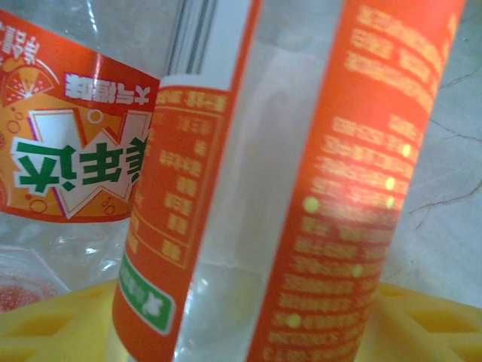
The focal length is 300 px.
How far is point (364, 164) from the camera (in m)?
0.051
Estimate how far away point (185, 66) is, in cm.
5.4
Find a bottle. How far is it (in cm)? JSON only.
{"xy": [295, 222], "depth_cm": 5.0}
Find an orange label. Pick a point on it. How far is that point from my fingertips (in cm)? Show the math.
Where the fingertips would meet: pixel (239, 294), depth ≈ 9.3 cm
Orange label: pixel (76, 107), depth ≈ 6.2 cm
Forward = object depth − fingertip depth = 6.2 − 9.3 = -3.1 cm
Right of the fingertips ≈ -3.5 cm
Down from the fingertips ≈ -5.1 cm
Total distance = √(forward² + right² + down²) = √((-3.1)² + (-3.5)² + (-5.1)²) = 6.9 cm
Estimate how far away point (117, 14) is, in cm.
12.0
